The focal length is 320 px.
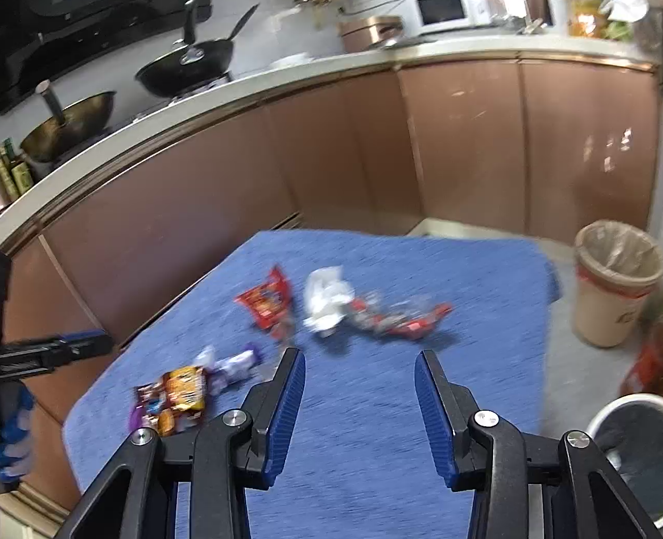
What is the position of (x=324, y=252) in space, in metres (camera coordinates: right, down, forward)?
(-0.012, -0.029, 0.545)

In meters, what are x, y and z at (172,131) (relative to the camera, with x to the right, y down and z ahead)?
(-0.335, -0.284, 0.560)

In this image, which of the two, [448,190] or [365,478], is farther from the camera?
[448,190]

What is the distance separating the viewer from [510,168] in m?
0.926

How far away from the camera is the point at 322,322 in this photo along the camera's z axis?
35.6 cm

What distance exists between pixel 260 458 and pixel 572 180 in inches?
43.72

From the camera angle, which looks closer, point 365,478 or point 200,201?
point 365,478

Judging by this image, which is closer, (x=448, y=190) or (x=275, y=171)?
(x=275, y=171)

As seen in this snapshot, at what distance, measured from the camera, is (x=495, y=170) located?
972 mm

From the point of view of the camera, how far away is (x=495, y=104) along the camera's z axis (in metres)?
0.829

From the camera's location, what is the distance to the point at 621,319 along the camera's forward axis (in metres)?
0.554

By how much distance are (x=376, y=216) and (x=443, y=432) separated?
41.42 inches

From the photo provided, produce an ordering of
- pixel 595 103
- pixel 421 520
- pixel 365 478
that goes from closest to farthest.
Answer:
pixel 421 520, pixel 365 478, pixel 595 103

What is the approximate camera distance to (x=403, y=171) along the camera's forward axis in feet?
3.749

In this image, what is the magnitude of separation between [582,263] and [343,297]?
0.645 meters

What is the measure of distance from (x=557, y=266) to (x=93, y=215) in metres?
1.378

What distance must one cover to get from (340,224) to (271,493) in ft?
2.708

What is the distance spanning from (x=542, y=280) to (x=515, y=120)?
74.9 cm

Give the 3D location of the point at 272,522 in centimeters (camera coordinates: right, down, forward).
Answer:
(-5.7, 21.7, 21.0)

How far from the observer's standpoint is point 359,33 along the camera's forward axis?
3.979ft

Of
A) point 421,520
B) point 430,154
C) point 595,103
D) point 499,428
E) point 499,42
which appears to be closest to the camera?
point 499,428

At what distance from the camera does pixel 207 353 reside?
0.361 metres

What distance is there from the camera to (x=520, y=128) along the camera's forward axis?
2.686ft
